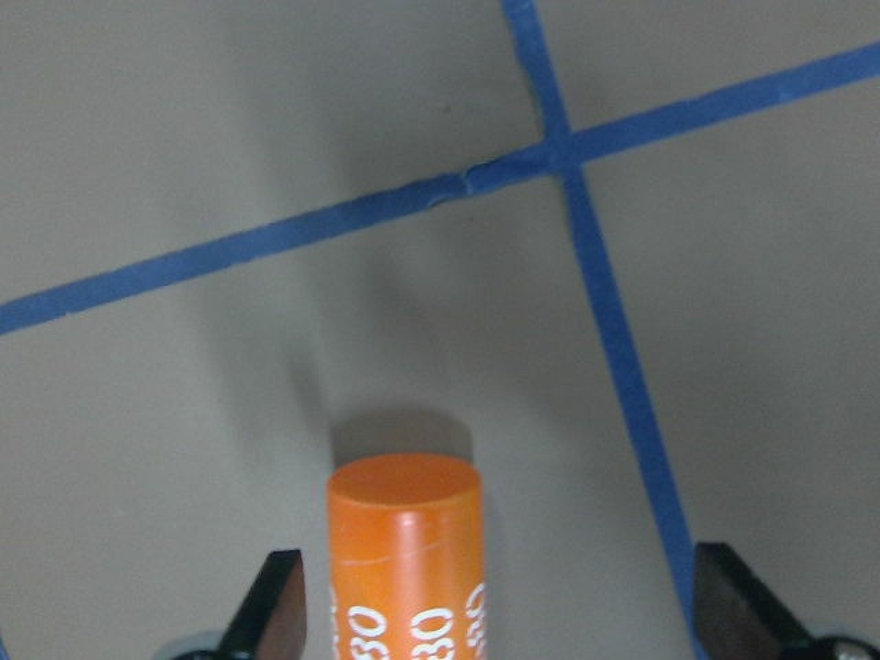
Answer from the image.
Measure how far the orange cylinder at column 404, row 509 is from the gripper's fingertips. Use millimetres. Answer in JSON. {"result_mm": 27}
